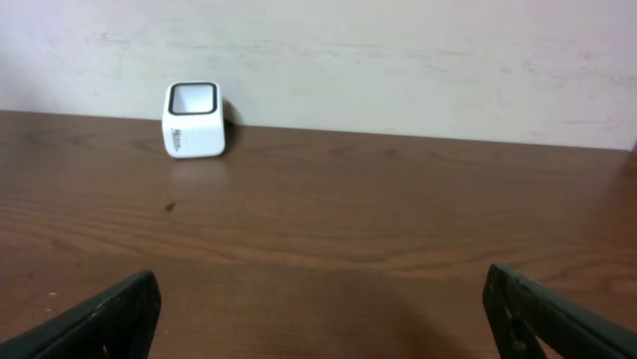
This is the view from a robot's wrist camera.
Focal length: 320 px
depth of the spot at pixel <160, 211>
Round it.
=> Estimated at 0.38 m.
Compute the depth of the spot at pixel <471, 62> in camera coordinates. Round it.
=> Looks like 0.54 m.
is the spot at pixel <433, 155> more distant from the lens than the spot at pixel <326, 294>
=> Yes
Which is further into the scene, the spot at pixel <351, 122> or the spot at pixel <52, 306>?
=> That would be the spot at pixel <351, 122>.
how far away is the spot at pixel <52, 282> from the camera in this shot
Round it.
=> Around 0.29 m.
